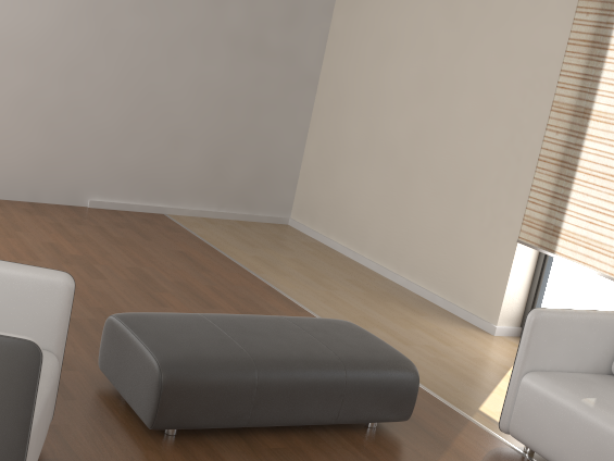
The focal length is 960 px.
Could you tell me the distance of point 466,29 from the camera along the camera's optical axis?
6.83m

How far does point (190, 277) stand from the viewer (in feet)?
20.3

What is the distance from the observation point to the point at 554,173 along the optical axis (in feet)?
19.9

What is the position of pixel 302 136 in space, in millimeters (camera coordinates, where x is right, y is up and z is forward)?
(-40, 825, 8444)

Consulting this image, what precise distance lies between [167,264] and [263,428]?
2464 millimetres

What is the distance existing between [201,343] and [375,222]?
378 centimetres

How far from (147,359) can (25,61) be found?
3966mm

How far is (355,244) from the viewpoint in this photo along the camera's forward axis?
7.76 metres

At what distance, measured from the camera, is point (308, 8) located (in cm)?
812

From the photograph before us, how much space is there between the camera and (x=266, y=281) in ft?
21.4

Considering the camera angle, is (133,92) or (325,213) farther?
(325,213)

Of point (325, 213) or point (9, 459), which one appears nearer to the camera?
point (9, 459)

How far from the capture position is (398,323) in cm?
619

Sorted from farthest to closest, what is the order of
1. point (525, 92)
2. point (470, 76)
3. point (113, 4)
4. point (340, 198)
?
point (340, 198) > point (113, 4) > point (470, 76) > point (525, 92)

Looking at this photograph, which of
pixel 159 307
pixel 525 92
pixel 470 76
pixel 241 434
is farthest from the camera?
pixel 470 76

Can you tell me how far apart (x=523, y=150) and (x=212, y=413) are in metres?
3.30

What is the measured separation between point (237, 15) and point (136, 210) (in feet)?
5.88

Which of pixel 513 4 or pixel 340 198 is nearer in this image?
pixel 513 4

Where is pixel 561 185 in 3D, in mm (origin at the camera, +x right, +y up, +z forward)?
(1547, 278, 6005)

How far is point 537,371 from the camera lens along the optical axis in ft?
14.8

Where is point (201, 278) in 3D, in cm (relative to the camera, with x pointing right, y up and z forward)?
(-68, -31, 622)

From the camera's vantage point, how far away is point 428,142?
710cm

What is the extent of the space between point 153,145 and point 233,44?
3.47 ft
